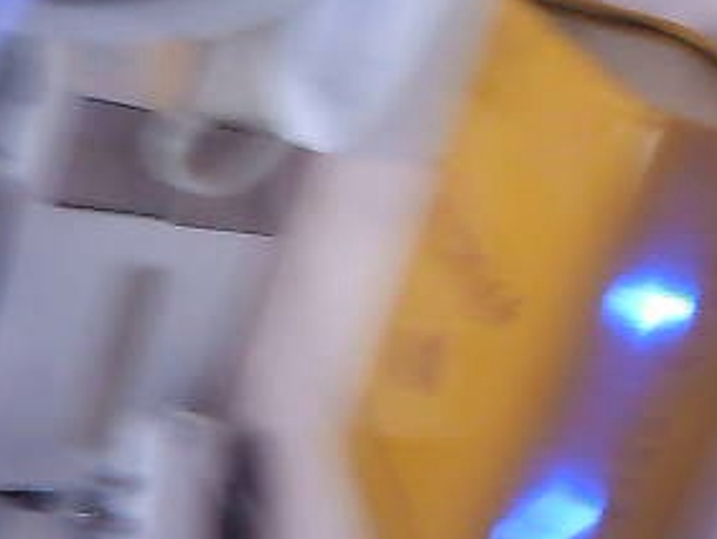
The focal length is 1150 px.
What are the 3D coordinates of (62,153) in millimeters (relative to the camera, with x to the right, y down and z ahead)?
(-138, -55, 567)

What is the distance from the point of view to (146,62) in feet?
1.855

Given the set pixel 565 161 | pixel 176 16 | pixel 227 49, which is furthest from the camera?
pixel 227 49

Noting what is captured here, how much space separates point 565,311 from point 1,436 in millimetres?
485

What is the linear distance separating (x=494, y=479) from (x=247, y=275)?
40.2 centimetres

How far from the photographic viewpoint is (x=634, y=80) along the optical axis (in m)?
0.220

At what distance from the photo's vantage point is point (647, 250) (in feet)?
0.716

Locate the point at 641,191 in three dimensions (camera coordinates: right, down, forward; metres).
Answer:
(0.053, -0.014, 0.211)

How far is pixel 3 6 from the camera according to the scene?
316 millimetres

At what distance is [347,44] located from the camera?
0.372 metres

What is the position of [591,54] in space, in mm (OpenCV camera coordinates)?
(46, -43, 225)

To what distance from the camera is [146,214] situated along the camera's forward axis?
1.956 feet

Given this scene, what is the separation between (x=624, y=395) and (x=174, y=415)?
36.3 cm

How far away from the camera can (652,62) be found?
0.790 ft

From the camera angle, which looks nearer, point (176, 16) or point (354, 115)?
point (354, 115)

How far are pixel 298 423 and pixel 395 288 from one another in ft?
0.845

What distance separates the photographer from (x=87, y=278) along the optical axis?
60.6 centimetres

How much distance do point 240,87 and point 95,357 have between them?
188 millimetres

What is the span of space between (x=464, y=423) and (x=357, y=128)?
0.153 m

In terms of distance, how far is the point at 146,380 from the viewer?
0.649m

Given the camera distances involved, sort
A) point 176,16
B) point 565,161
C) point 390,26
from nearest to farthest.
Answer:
point 565,161 < point 390,26 < point 176,16

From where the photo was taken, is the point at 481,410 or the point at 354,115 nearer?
the point at 481,410
